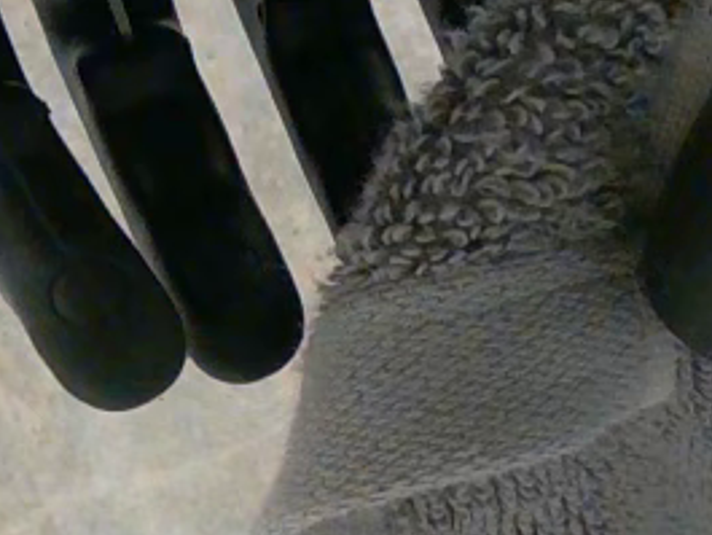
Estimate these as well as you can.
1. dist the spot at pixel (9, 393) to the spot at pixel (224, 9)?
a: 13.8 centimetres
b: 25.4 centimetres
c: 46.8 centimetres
b
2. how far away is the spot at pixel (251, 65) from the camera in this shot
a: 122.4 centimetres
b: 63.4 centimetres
b
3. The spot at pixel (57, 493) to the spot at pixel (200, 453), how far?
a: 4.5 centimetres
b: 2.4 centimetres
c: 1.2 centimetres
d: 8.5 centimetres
d
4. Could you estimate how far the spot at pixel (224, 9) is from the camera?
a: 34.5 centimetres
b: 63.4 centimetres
b
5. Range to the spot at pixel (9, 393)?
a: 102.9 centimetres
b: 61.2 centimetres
b
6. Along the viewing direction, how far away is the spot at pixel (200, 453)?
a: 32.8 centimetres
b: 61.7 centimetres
b
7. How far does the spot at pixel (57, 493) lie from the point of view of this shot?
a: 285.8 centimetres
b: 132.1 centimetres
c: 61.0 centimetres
c
